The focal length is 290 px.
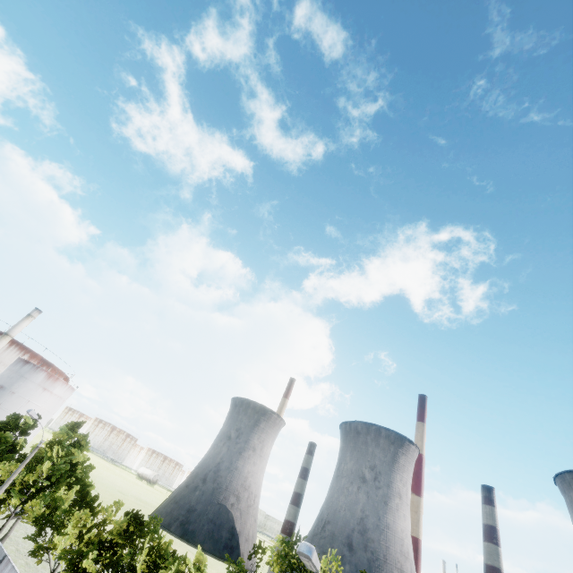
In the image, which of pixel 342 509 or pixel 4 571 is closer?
pixel 4 571

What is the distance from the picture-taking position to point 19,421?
31.8 metres

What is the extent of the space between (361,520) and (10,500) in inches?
2932

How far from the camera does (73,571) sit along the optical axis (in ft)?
60.9

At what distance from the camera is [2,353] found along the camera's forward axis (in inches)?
3137

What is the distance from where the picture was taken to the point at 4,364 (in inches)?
3135

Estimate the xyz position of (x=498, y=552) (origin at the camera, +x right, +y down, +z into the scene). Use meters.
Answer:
(47.76, 60.08, 64.62)

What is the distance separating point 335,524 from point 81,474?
65.6 meters

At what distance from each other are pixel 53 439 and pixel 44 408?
45080 millimetres

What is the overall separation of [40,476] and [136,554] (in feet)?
34.7

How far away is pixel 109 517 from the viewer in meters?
21.6

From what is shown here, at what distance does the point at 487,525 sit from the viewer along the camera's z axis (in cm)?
6831

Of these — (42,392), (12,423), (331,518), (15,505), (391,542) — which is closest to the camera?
(15,505)

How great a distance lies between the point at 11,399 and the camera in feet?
178

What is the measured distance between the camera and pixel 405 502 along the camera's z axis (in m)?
76.0

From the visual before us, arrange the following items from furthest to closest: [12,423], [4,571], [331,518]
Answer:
1. [331,518]
2. [12,423]
3. [4,571]

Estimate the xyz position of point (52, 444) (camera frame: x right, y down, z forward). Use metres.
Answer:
(-20.53, 13.86, 25.12)

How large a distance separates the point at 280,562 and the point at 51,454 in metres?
23.5

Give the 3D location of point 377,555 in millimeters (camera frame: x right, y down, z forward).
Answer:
(20657, 61156, 65125)

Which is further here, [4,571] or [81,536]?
[81,536]

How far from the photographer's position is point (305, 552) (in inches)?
307

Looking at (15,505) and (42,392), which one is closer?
(15,505)

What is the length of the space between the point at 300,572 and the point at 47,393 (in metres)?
67.6
